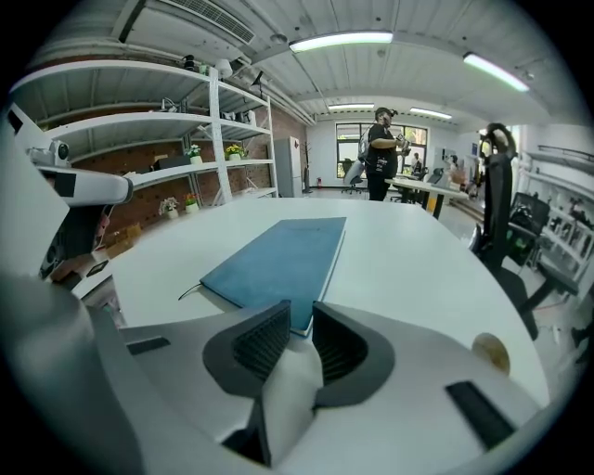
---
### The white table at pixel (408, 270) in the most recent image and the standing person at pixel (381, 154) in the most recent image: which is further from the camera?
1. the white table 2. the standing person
2

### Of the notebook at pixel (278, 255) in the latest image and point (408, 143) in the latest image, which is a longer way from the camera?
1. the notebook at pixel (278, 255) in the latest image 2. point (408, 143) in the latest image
2

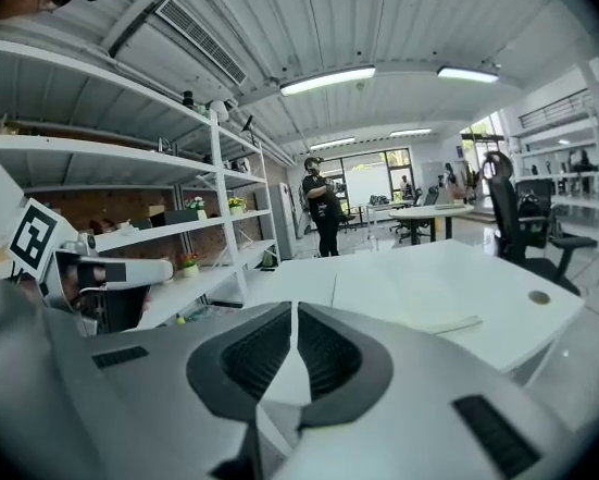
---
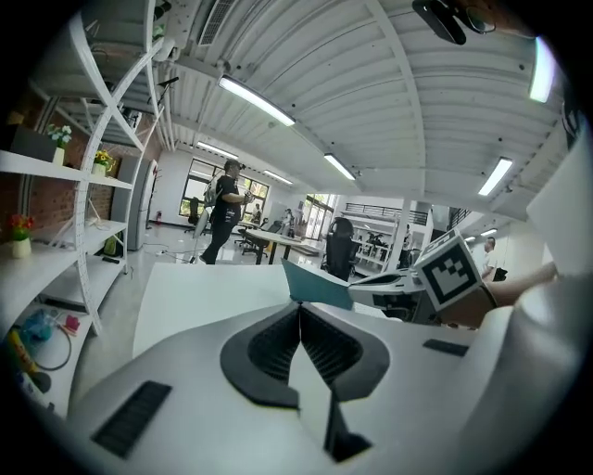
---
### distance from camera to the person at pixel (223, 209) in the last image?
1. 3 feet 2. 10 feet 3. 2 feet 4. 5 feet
4

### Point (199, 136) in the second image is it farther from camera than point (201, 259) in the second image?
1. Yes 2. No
2

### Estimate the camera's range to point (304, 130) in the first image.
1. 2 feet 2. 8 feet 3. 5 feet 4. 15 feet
4

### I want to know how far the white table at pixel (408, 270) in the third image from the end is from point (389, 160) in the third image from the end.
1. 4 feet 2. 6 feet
2

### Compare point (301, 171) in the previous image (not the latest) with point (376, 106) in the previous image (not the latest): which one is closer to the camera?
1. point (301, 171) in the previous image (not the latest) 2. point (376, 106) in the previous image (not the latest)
2

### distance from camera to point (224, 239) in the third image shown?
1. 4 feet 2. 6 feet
2

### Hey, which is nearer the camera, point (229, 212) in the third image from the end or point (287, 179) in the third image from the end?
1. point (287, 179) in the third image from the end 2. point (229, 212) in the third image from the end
2

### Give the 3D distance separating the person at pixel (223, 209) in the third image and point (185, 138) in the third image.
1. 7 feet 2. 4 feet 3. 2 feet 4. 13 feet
4

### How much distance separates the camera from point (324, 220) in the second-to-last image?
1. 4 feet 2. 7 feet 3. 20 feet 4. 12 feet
2

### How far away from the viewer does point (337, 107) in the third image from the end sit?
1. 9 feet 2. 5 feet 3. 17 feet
1

